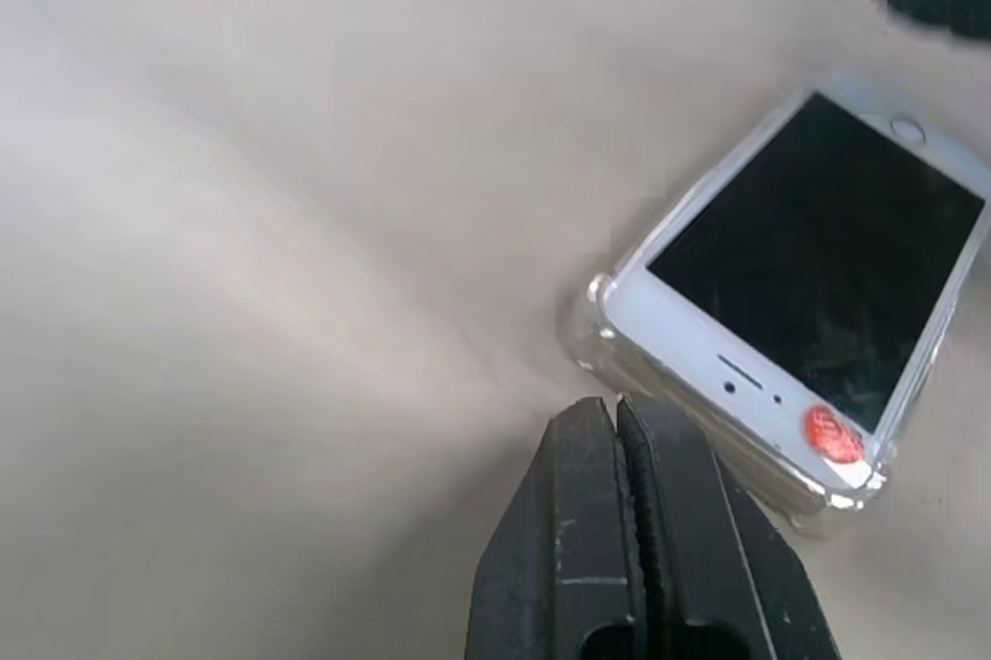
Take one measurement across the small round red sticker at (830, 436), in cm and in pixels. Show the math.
True span ≈ 1.1 cm
Edge pixels: (806, 412), (854, 460)
Apparent span = √((854 - 806)² + (460 - 412)²) = 68 px
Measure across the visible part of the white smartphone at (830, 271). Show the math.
True span ≈ 5.7 cm
Edge pixels: (708, 174), (934, 354)
Apparent span = √((934 - 708)² + (354 - 174)²) = 289 px
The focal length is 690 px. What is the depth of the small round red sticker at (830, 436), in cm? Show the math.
Distance = focal length · true span / apparent span = 690 · 1.1 / 68 = 11.2 cm
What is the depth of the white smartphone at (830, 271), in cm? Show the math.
Distance = focal length · true span / apparent span = 690 · 5.7 / 289 = 13.6 cm
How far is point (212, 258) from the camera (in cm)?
10.6
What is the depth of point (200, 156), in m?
0.115
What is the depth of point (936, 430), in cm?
13.0
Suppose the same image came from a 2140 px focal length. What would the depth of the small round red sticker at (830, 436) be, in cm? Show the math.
Distance = focal length · true span / apparent span = 2140 · 1.1 / 68 = 34.6 cm
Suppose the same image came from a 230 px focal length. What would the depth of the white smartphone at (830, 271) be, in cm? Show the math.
Distance = focal length · true span / apparent span = 230 · 5.7 / 289 = 4.5 cm
